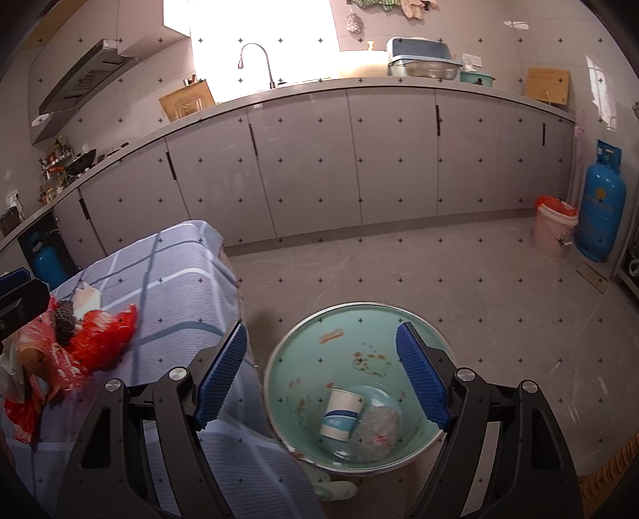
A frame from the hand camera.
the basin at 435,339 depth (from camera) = 26.5 cm
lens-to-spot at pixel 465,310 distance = 74.8 cm
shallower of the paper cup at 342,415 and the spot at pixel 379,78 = the paper cup at 342,415
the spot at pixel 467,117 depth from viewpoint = 86.5 cm
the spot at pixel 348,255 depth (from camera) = 113.0 cm
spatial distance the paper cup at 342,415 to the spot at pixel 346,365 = 8.9 cm
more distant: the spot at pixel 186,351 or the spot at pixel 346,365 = the spot at pixel 346,365
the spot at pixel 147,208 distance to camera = 107.4 cm
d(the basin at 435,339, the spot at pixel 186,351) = 26.6 cm
